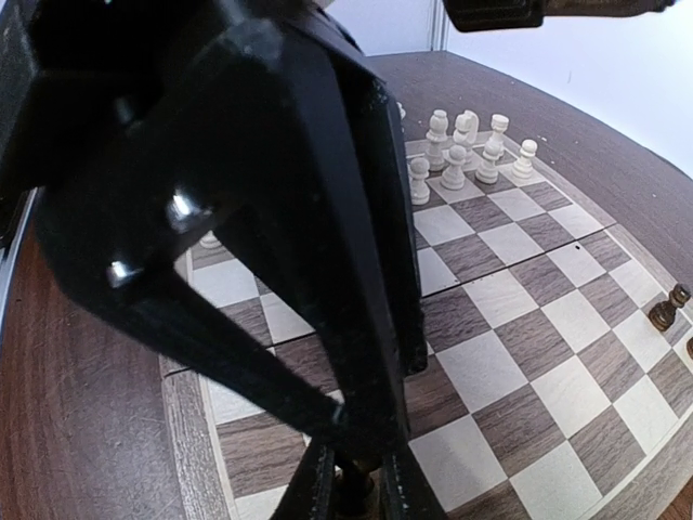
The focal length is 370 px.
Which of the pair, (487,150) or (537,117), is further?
(537,117)

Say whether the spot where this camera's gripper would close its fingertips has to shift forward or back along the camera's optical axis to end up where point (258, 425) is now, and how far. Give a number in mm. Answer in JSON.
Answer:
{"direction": "forward", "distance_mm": 32}

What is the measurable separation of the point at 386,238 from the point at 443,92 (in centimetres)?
42.8

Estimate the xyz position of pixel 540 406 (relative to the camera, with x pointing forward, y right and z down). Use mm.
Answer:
(127, 76, 60)

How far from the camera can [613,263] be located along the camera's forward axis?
18.3cm

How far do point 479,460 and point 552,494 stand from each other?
0.108 feet

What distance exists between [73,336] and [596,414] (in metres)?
0.276

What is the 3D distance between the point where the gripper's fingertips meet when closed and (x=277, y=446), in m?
0.041

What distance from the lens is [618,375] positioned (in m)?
0.133

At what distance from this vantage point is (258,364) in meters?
0.068

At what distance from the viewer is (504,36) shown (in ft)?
1.774

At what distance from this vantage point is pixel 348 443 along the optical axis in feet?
0.238

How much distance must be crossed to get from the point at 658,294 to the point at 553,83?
0.477m

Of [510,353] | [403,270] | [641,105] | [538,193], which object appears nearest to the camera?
[403,270]

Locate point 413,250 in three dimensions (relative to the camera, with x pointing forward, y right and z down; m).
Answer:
(0.093, 0.016, -0.002)

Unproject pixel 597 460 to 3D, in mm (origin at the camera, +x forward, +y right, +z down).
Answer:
(107, 97, 81)

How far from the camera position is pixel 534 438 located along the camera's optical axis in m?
0.118

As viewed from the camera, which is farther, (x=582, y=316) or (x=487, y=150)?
(x=487, y=150)

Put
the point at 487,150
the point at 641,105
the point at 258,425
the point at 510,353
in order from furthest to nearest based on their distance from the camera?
the point at 641,105, the point at 487,150, the point at 510,353, the point at 258,425

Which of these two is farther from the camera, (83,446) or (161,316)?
(83,446)

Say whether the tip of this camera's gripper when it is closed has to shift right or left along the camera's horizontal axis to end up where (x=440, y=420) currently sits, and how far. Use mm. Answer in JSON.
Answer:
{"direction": "right", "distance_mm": 31}

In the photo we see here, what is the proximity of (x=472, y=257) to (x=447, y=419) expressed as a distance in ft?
0.296

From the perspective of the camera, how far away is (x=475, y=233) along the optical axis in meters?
0.200

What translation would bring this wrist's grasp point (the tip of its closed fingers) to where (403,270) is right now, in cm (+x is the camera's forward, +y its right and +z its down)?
(0.1, 1.2, -5.1)

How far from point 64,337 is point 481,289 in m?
0.240

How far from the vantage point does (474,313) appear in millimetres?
161

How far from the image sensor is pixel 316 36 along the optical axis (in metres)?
0.050
